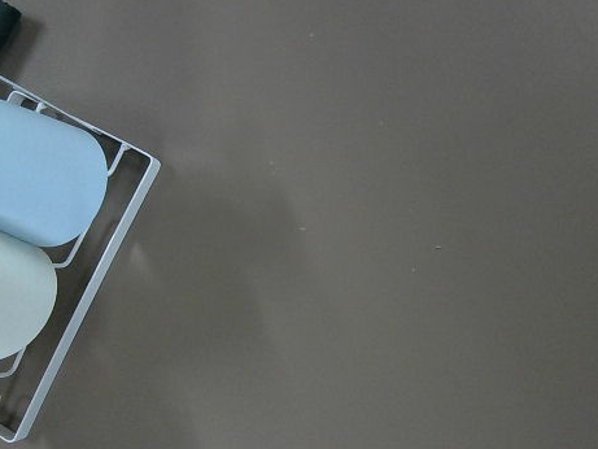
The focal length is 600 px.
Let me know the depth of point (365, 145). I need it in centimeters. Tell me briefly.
41 cm.

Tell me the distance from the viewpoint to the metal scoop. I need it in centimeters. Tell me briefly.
This photo doesn't show any metal scoop.

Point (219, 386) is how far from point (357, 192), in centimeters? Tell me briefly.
Approximately 16 cm.

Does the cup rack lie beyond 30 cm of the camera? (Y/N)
Y

